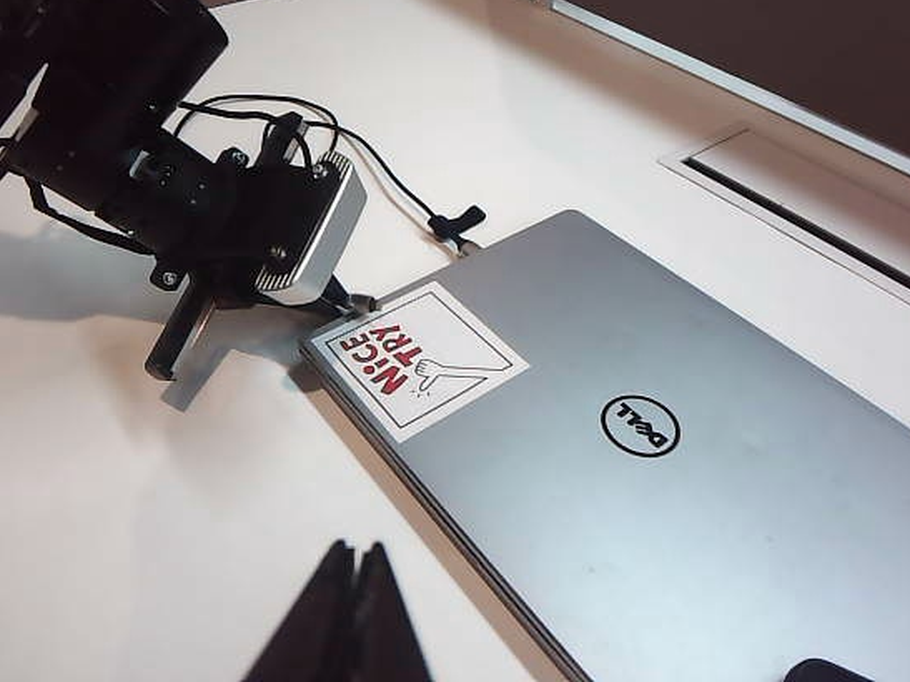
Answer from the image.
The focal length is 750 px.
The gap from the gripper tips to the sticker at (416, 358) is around 13.0 inches.
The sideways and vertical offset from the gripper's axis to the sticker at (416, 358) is 0.2 inches left and 7.1 inches down.
